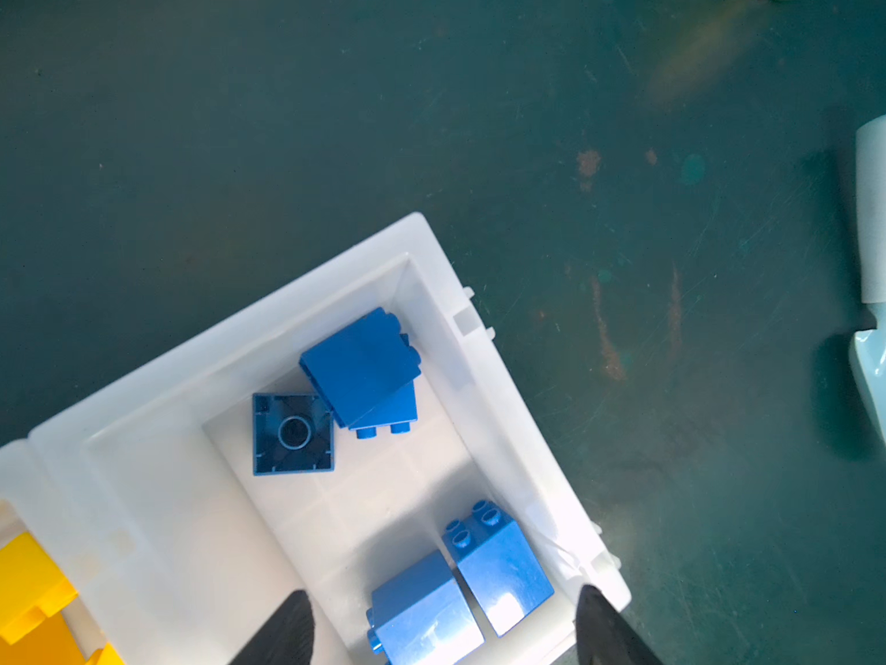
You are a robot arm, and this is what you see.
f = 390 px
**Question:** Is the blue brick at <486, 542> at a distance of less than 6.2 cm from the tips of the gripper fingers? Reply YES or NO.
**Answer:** NO

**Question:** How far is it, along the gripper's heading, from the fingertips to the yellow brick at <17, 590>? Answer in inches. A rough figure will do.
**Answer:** approx. 1 in

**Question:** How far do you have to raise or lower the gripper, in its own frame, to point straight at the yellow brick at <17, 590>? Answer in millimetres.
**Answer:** down: 27 mm

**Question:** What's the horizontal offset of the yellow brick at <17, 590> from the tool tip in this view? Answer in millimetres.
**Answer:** left: 137 mm

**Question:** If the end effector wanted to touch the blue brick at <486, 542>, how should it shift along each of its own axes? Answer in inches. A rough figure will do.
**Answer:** right: 1 in, down: 2 in and forward: 2 in

